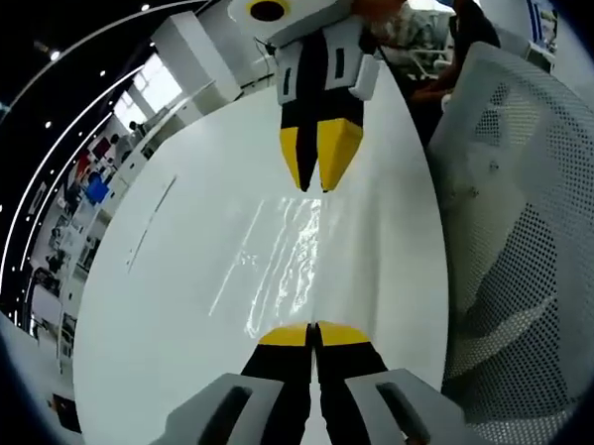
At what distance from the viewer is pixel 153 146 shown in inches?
104.55

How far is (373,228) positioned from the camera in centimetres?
20.1

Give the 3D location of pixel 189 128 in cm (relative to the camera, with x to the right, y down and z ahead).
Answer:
(-51.9, -45.0, 84.4)

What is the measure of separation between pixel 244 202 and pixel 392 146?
228mm

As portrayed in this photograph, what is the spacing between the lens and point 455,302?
13.9 cm

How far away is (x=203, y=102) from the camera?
11.262 ft

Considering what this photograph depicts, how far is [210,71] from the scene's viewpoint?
3.209 metres

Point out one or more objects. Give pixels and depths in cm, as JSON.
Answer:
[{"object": "white tabletop", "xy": [165, 284], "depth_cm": 28.9}]

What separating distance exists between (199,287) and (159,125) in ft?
10.837

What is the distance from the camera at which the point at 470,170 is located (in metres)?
0.158

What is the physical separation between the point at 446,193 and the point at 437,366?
0.182 meters

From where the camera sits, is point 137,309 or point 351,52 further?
point 137,309

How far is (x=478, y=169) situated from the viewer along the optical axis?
5.79 inches

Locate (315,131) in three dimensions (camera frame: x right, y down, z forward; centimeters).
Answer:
(1.3, -6.8, 14.7)

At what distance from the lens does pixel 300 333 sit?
9.1 cm

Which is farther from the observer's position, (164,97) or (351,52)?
(164,97)

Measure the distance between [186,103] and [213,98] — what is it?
1.145m
